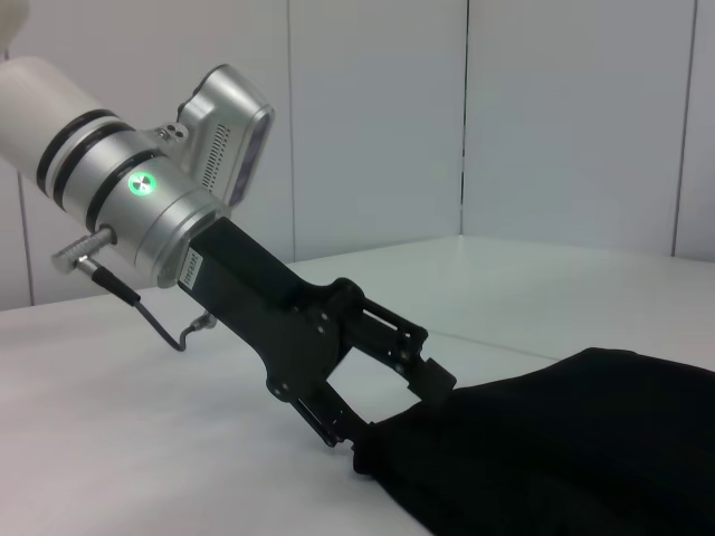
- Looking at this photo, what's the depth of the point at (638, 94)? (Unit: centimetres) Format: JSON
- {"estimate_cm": 106.2}
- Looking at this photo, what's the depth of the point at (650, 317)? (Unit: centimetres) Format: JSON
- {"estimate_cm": 70.3}
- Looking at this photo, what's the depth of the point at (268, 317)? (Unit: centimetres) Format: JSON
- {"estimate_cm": 35.7}
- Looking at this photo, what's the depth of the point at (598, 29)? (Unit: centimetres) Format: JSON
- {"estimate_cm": 109.4}
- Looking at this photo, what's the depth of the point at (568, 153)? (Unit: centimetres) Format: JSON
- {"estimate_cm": 116.0}
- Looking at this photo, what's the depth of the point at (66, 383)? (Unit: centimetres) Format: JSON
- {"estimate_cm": 52.6}
